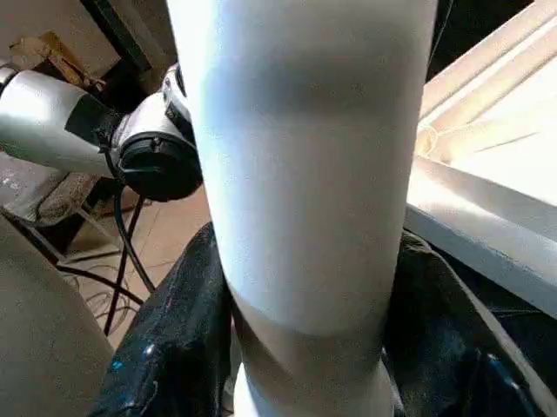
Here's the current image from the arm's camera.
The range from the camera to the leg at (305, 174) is 5cm.
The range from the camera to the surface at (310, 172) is 5cm.
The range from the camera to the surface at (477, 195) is 22cm.
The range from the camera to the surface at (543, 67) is 34cm.
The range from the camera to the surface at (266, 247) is 6cm.
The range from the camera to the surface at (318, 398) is 8cm.
